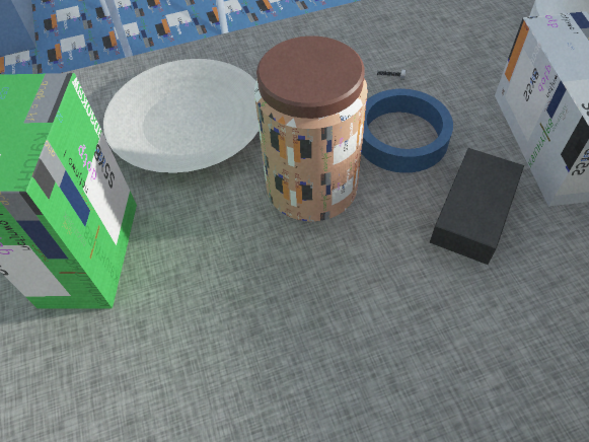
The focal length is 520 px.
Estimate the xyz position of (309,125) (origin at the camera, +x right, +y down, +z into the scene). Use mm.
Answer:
(11, -70, 383)

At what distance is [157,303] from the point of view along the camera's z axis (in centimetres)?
44.6

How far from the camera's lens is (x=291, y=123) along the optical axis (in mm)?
384

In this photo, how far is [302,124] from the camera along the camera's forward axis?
1.256 ft

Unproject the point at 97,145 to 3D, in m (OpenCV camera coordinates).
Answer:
(-0.157, -0.060, 0.415)

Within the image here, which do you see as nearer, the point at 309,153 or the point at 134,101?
the point at 309,153

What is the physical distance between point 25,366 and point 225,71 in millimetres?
361

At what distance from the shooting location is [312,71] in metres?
0.389

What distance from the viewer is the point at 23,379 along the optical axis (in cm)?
41.2

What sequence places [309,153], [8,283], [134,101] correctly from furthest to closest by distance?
1. [134,101]
2. [8,283]
3. [309,153]

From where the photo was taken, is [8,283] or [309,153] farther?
[8,283]

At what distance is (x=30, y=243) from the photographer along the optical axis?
360 mm

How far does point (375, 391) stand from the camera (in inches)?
15.63

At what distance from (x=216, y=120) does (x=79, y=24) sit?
1.903m

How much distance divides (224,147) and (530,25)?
314 millimetres

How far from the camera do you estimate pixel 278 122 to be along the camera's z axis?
1.273 feet

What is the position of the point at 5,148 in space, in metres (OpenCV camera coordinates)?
(-0.185, -0.046, 0.333)

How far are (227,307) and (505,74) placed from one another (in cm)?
37.1

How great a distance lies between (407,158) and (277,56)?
6.72 inches

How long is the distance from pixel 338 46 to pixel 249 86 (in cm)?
18.9

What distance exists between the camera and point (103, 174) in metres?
0.427

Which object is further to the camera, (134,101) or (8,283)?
(134,101)

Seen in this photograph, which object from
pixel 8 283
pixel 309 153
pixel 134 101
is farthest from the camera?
pixel 134 101
